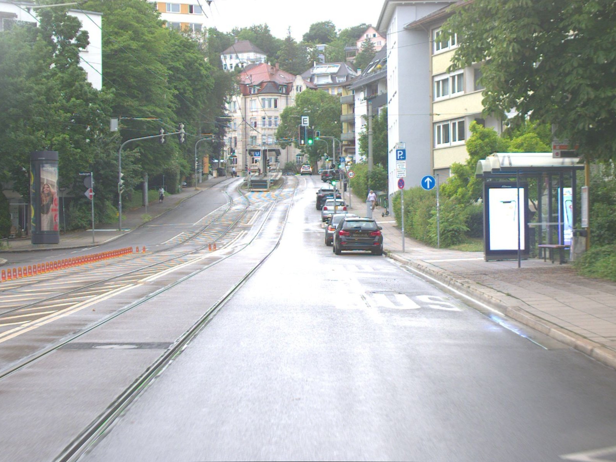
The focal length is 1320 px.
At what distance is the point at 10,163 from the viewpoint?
68.0 m

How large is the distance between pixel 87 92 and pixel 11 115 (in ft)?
62.0

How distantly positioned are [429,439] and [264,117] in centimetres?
4526

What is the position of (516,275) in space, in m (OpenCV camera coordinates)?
(4.68, 0.98, 29.58)

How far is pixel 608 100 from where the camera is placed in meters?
26.5

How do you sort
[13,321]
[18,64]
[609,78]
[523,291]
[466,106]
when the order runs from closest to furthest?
[13,321] < [523,291] < [609,78] < [18,64] < [466,106]

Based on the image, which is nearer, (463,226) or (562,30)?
(562,30)

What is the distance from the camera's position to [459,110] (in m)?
76.3

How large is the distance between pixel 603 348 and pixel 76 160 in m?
63.8

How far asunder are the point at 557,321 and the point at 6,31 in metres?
54.5

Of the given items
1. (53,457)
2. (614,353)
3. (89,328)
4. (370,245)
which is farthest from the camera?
(370,245)

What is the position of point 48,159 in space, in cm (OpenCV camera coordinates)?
(-1345, -369, 6835)

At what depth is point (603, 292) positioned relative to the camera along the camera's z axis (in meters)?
22.8

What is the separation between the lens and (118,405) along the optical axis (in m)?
10.8

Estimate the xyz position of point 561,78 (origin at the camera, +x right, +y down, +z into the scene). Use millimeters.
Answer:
(5247, -3127, 27314)

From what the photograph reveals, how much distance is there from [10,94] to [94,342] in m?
43.9

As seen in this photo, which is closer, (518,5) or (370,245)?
(518,5)

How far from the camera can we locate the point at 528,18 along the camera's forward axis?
27.3 meters

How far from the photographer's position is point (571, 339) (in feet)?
52.4

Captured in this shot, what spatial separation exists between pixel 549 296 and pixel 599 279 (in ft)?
14.2

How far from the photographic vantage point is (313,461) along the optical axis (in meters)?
8.12

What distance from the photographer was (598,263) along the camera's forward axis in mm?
27480
